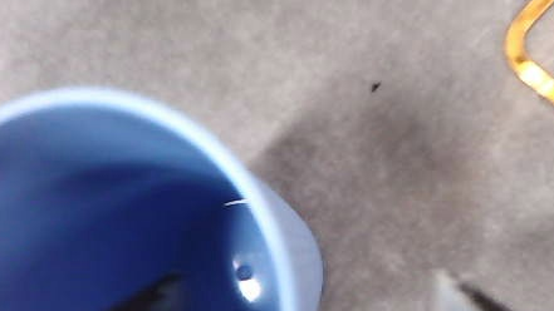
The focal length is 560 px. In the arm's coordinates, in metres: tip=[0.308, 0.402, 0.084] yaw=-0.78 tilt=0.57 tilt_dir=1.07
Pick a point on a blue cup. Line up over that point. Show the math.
Blue cup: at (73, 196)
Going straight down, the gripper lands at: (321, 287)
Offset right in the picture: about -0.062 m
Offset up in the picture: about 0.022 m
Picture right, in the arm's axes = (cos(yaw), sin(yaw)) = (cos(-0.78), sin(-0.78)) = (0.711, -0.703)
Picture up, in the arm's axes = (-sin(yaw), cos(yaw)) = (0.703, 0.711)
Move = offset right * picture right + offset up * picture up = -0.062 * (0.711, -0.703) + 0.022 * (0.703, 0.711) = (-0.029, 0.059) m
Goal = tip + move = (0.308, 0.402) + (-0.029, 0.059) = (0.279, 0.461) m
Length of the move = sqrt((-0.029)^2 + 0.059^2) = 0.066 m
Lined up already (within 0.02 m)? 0.066 >= 0.02, so no
